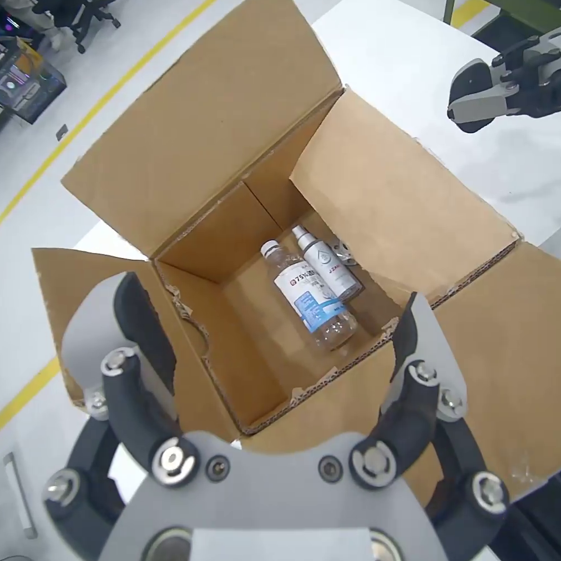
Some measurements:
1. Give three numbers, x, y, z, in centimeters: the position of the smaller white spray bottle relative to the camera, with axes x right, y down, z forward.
(7.2, -2.0, 37.3)
